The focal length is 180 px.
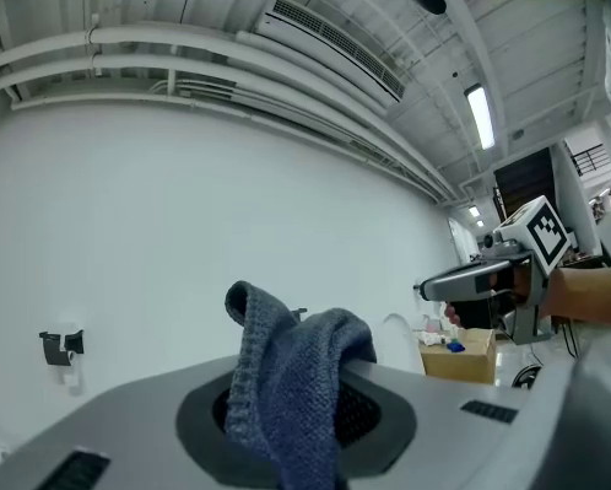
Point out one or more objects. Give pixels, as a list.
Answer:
- cloth [297,382]

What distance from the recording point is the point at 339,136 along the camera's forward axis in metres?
1.726

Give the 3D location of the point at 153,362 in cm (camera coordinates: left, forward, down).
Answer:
(65.5, 55.7, 50.4)

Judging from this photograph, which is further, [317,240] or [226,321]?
[317,240]

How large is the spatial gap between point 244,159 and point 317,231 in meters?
0.706

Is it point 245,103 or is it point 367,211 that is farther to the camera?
point 367,211

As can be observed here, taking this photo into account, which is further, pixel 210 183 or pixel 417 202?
pixel 417 202

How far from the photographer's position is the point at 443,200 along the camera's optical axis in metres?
3.534

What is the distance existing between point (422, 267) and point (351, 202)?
1458 millimetres

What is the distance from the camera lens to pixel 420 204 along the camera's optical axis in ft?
9.654

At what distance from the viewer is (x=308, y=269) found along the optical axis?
1179mm

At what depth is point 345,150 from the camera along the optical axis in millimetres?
1749

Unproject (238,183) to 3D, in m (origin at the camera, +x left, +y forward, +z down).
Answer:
(0.405, 1.076, -0.384)

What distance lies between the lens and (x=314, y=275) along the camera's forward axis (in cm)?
119.3

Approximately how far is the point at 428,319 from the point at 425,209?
2335mm

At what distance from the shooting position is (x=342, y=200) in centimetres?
161.6

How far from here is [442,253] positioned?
3.031 m

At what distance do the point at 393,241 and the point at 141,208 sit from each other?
215.6 centimetres
